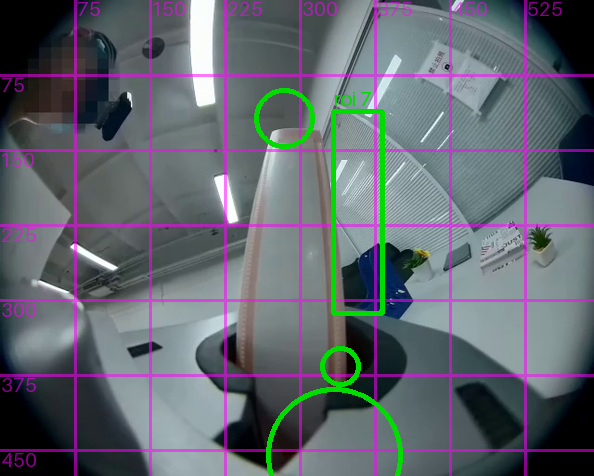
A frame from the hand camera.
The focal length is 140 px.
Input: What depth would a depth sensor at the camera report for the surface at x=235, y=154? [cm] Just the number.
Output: 227.9
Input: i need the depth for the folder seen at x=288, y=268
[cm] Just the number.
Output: 7.3
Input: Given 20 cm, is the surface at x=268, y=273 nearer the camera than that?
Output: Yes.
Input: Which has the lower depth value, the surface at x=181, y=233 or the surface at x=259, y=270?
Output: surface at x=259, y=270
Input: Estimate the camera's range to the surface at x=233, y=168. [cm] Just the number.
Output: 247.3
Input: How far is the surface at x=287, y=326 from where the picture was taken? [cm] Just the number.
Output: 6.2
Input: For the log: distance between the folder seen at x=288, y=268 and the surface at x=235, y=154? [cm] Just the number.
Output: 295.2
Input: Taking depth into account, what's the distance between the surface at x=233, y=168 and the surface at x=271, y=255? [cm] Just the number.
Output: 306.3
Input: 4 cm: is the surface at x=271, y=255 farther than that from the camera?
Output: Yes.
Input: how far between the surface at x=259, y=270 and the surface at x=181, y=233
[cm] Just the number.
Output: 431.3
